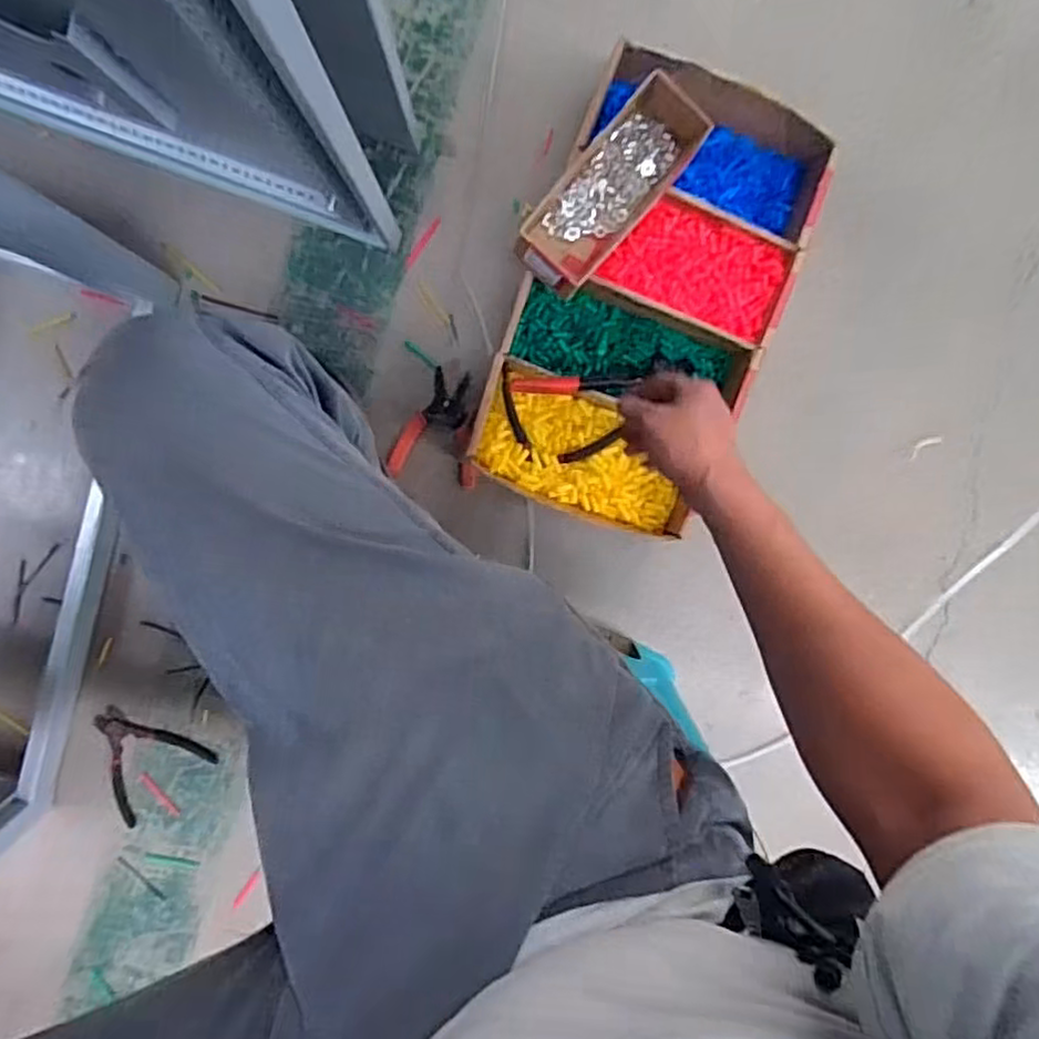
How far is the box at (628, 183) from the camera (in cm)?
79.6
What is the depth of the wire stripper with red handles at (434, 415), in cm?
93.9
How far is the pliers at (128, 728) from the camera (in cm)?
93.5
